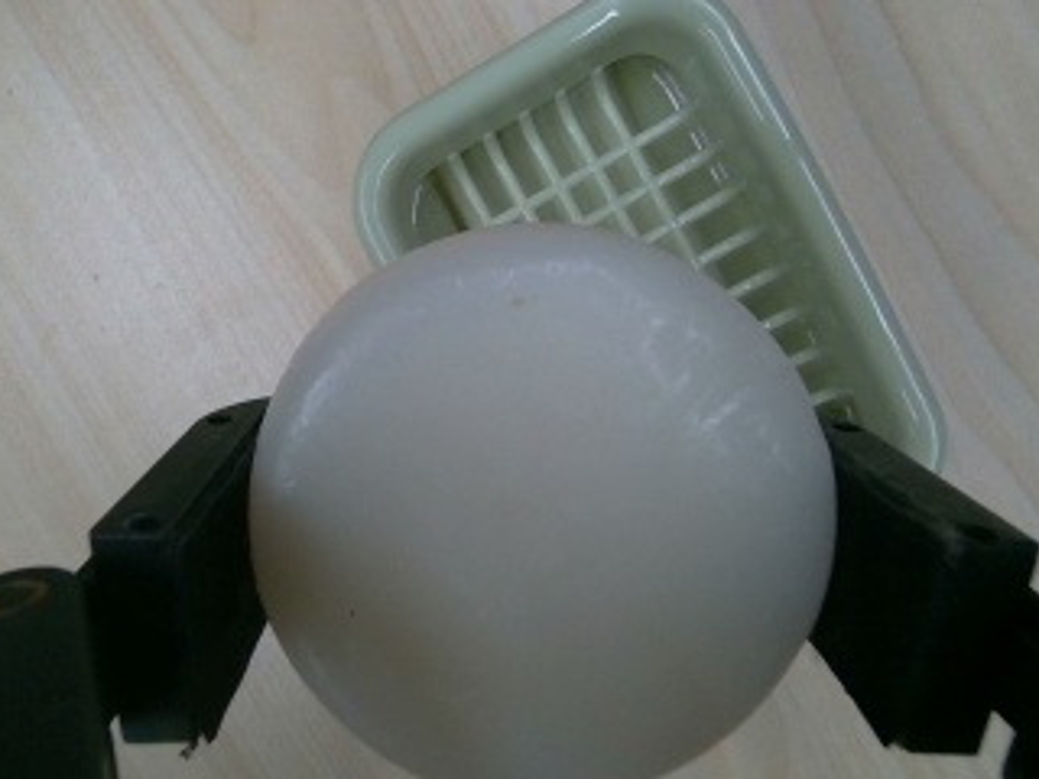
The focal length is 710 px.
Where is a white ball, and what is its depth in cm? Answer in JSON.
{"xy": [543, 478], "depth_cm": 7.2}
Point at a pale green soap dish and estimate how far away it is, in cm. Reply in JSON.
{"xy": [615, 128], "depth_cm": 15.5}
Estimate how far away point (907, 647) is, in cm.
6.9
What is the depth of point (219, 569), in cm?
7.4
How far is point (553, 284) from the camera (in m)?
0.072
